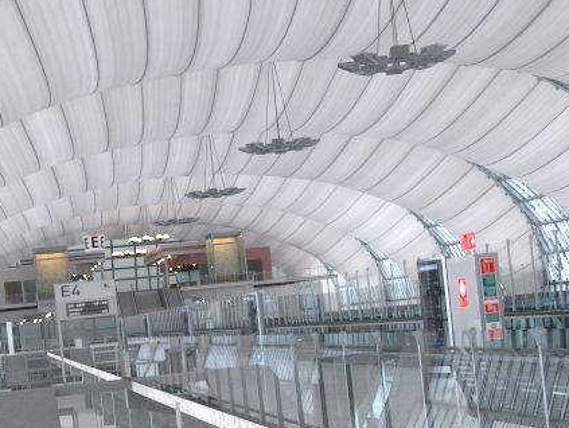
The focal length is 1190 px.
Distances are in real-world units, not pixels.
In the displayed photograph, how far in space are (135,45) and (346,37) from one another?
897 cm

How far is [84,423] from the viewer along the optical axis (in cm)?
4912

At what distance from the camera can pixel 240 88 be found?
62494 millimetres

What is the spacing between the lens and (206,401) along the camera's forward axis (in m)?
17.7

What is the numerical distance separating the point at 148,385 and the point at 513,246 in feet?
27.6

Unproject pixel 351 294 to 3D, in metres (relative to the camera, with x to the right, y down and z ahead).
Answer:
(1.79, 2.15, 31.94)

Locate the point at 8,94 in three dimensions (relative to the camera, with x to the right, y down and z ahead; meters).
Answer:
(-10.22, -4.40, 44.15)

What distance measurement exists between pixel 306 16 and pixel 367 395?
123 feet

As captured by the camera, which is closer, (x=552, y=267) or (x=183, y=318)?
(x=552, y=267)

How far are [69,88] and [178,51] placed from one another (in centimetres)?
445

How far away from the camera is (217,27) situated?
45271 mm

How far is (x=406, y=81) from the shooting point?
6393 centimetres

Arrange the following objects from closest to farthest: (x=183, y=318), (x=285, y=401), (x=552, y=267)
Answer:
(x=285, y=401) → (x=552, y=267) → (x=183, y=318)

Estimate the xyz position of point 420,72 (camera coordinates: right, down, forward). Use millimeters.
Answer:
(7063, -7369, 63371)

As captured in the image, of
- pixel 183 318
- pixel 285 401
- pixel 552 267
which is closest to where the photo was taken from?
pixel 285 401

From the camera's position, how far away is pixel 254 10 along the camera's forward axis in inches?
1764

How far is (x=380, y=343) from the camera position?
361 inches

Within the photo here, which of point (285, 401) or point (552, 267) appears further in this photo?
point (552, 267)

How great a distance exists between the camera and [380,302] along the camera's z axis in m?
29.6

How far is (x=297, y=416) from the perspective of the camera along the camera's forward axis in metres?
12.0

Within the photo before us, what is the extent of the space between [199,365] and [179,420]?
326cm

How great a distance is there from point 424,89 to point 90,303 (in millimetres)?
37501
